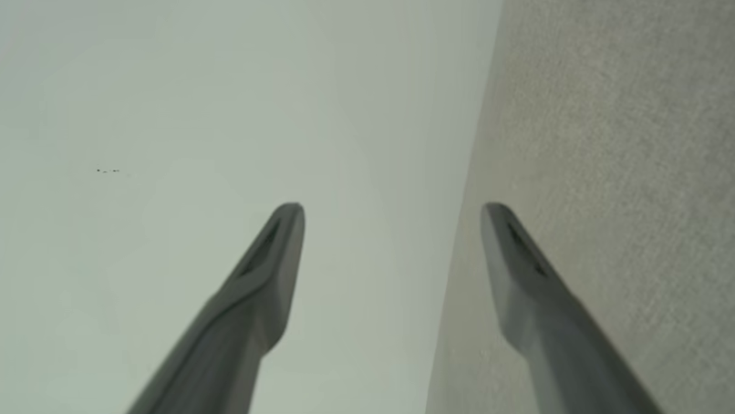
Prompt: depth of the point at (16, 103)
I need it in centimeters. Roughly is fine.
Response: 64 cm.

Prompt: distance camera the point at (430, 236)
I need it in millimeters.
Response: 787 mm.

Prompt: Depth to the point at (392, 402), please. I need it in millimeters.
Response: 1089 mm.

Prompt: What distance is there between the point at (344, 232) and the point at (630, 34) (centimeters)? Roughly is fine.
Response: 63 cm.

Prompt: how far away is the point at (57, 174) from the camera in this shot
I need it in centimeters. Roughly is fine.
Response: 71 cm.

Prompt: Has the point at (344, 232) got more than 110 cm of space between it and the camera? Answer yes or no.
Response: No.

